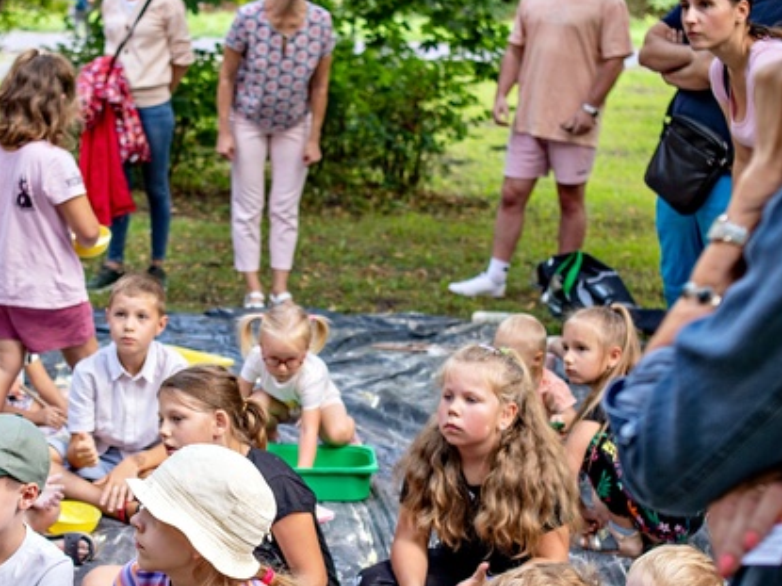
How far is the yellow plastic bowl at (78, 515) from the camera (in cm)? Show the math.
Opposite edges: (50, 526), (99, 524)
True span ≈ 15.6 cm
Apparent span = √((99 - 50)² + (526 - 524)²) = 49 px
Focal length ≈ 1520 px
Distance = focal length × true span / apparent span = 1520 × 15.6 / 49 = 483.9 cm
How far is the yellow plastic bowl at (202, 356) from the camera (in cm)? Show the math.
Opposite edges: (174, 351), (235, 364)
True span ≈ 23.7 cm
Apparent span = √((235 - 174)² + (364 - 351)²) = 62 px
Distance = focal length × true span / apparent span = 1520 × 23.7 / 62 = 581.0 cm
